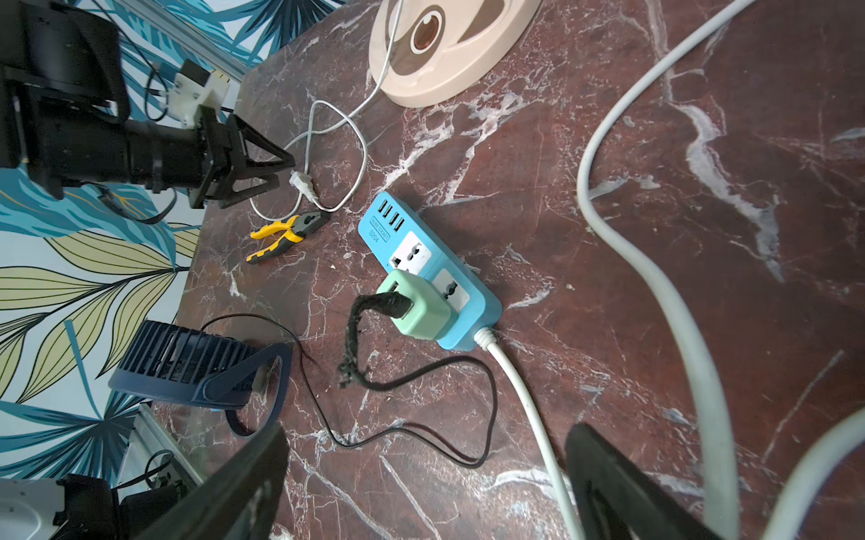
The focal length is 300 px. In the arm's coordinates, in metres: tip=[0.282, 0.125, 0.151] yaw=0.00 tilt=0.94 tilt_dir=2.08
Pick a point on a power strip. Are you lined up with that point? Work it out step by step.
Power strip: pixel (403, 242)
Where the gripper would land if lowered vertically: (541, 404)
Offset right in the image ≈ -0.098 m
Offset up in the image ≈ 0.121 m
Image right, in the arm's axes = (cos(yaw), sin(yaw)) = (cos(0.00), sin(0.00)) = (1.000, 0.000)
Image up, in the arm's axes = (-sin(yaw), cos(yaw)) = (0.000, 1.000)
Move = offset right × image right + offset up × image up = -0.098 × (1.000, 0.000) + 0.121 × (0.000, 1.000) = (-0.098, 0.121) m
Target = tip + move = (0.282, 0.125) + (-0.098, 0.121) = (0.184, 0.246) m
Distance to move = √((-0.098)² + 0.121²) = 0.156 m
Lined up (within 0.02 m)? 0.156 ≥ 0.02, so no
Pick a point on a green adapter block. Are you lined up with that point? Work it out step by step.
Green adapter block: pixel (430, 317)
Where the gripper would land if lowered vertically: (541, 404)
Offset right in the image ≈ -0.048 m
Offset up in the image ≈ 0.050 m
Image right, in the arm's axes = (cos(yaw), sin(yaw)) = (cos(0.00), sin(0.00)) = (1.000, 0.000)
Image up, in the arm's axes = (-sin(yaw), cos(yaw)) = (0.000, 1.000)
Move = offset right × image right + offset up × image up = -0.048 × (1.000, 0.000) + 0.050 × (0.000, 1.000) = (-0.048, 0.050) m
Target = tip + move = (0.282, 0.125) + (-0.048, 0.050) = (0.234, 0.175) m
Distance to move = √((-0.048)² + 0.050²) = 0.069 m
Lined up (within 0.02 m)? 0.069 ≥ 0.02, so no
